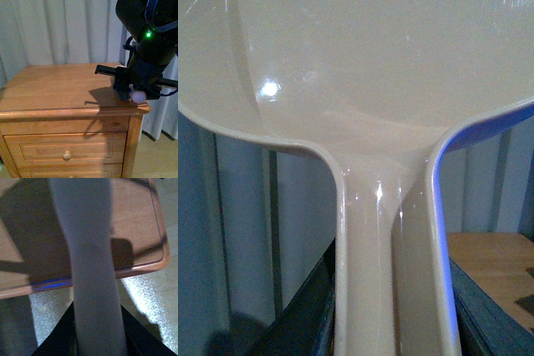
Where along the depth axis is the point at x=107, y=305, counting from the camera?
Answer: 6.9 centimetres
Is the point at x=11, y=237 or is the grey handle at x=89, y=271 the farther one from the camera?
Answer: the point at x=11, y=237
Which lies at the greater depth: the point at x=133, y=342 or the point at x=169, y=299?
Answer: the point at x=169, y=299
distance from camera to the point at x=104, y=309?
Answer: 6.8 centimetres
